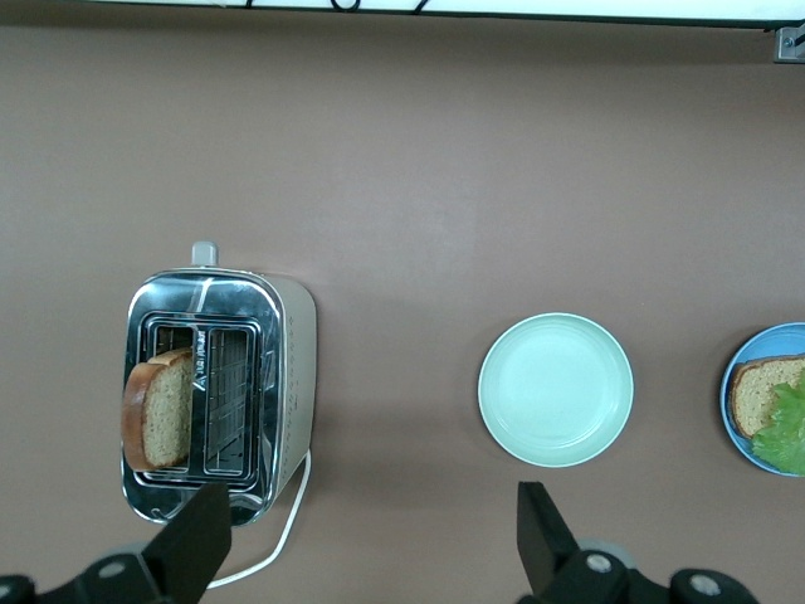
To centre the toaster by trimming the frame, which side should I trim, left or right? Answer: right
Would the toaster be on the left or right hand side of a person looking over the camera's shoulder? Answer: left
